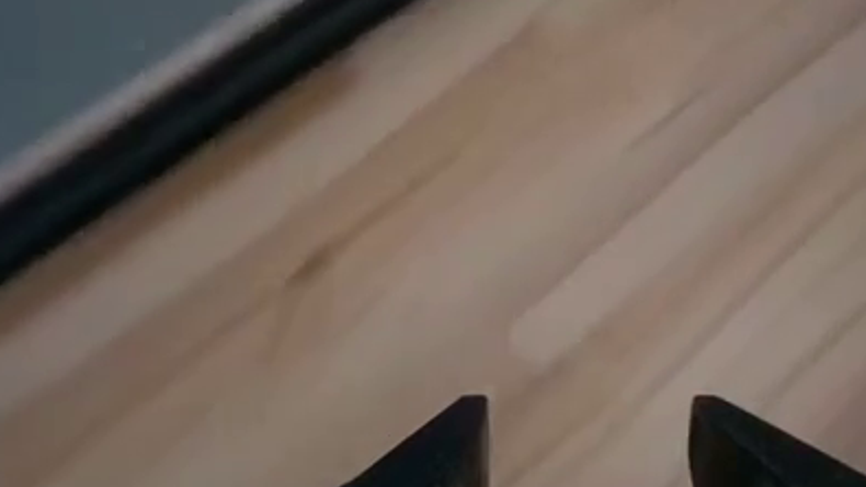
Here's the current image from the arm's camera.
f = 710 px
**Question:** how far is the wooden board at pixel (766,159) in front of gripper along the direction its pointing
(in millimeters)
**Answer:** 213 mm

**Question:** up or down in the picture so the gripper points at the wooden board at pixel (766,159)
**Answer:** up

**Question:** How much left-right adjustment before the fingers are lined up with the wooden board at pixel (766,159)? (in millimeters)
**Answer:** 88 mm right

